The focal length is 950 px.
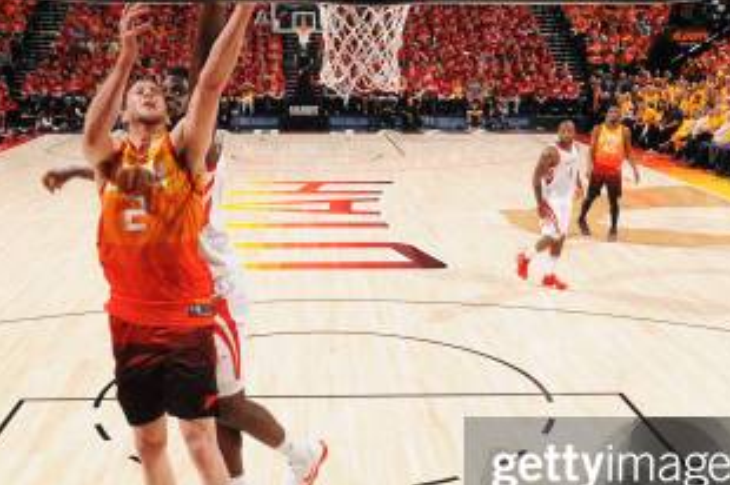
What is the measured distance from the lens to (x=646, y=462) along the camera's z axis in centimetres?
551

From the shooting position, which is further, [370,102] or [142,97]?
[370,102]

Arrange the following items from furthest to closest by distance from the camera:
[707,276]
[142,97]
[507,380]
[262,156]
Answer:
[262,156] > [707,276] > [507,380] > [142,97]

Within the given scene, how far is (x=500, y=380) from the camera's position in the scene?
683 cm

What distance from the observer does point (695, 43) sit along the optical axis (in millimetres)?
27916

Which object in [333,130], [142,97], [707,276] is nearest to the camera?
[142,97]

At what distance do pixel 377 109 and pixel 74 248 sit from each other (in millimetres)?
16353

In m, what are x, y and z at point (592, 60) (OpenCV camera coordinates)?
(6.54, -5.21, 28.29)

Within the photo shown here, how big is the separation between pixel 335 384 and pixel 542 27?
24257mm

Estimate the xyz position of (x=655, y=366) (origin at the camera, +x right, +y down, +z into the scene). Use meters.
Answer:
(2.20, 0.94, 7.22)

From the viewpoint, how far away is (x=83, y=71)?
92.2ft

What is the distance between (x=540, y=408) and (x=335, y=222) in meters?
7.07

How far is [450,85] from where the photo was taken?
1090 inches

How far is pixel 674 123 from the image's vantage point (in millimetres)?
21086

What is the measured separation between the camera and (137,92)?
3664 millimetres

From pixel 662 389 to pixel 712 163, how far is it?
1263 cm

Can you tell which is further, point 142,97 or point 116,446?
point 116,446

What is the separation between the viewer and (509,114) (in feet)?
88.3

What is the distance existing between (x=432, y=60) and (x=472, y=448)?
23.3 m

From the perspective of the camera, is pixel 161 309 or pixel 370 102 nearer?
pixel 161 309

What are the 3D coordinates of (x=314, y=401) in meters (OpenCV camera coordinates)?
(-0.35, 1.09, 6.44)

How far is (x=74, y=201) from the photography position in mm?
14922

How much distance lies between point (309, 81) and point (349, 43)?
11489 mm
